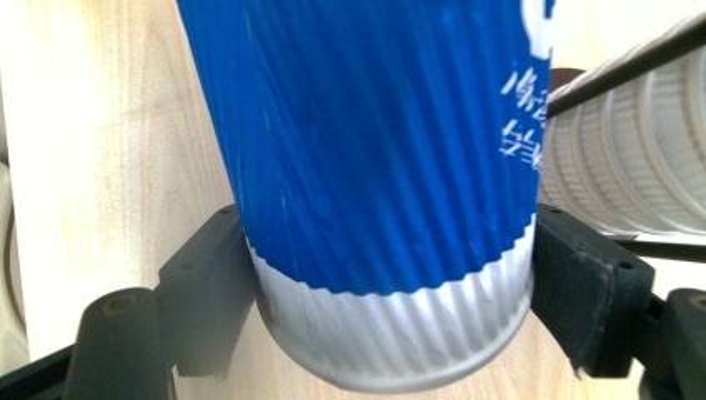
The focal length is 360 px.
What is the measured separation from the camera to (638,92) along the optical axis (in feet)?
0.381

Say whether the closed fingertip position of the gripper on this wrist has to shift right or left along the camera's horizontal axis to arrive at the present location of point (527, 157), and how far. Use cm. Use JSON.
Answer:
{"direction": "right", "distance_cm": 1.9}

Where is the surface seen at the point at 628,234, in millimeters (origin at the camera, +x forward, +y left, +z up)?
(153, -118, -15)

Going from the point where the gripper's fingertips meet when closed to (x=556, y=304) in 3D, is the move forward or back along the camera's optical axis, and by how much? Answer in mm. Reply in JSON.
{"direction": "back", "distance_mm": 34}

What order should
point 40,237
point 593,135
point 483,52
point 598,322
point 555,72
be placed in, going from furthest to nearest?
point 555,72, point 40,237, point 593,135, point 598,322, point 483,52

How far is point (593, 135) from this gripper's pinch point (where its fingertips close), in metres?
0.091

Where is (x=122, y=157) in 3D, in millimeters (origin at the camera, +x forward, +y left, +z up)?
(178, 114, 21)

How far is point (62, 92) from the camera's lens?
17.6cm

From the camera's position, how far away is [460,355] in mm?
66

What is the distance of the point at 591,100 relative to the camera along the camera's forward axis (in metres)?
0.135

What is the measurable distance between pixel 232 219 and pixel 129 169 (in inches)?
4.94

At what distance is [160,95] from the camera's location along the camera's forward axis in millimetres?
182

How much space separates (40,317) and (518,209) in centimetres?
21.3

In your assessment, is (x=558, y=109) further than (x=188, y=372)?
Yes

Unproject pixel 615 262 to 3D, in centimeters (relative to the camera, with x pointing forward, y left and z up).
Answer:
(6.5, -4.8, -1.1)

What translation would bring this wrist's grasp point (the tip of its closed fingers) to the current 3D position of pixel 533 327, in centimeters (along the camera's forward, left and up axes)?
(8.7, -9.2, -6.5)

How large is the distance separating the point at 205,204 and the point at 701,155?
19.1cm

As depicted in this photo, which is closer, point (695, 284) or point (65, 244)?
point (65, 244)

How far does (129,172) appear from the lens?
178mm

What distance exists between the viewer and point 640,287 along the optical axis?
64 mm

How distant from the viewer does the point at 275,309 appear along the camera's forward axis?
0.232 ft

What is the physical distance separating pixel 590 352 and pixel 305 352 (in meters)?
0.055

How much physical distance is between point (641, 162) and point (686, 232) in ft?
0.113

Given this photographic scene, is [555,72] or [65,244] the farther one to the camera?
[555,72]

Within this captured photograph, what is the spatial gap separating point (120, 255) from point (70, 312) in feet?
0.112

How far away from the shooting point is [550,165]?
0.161 meters

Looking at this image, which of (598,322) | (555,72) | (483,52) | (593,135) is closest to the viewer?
(483,52)
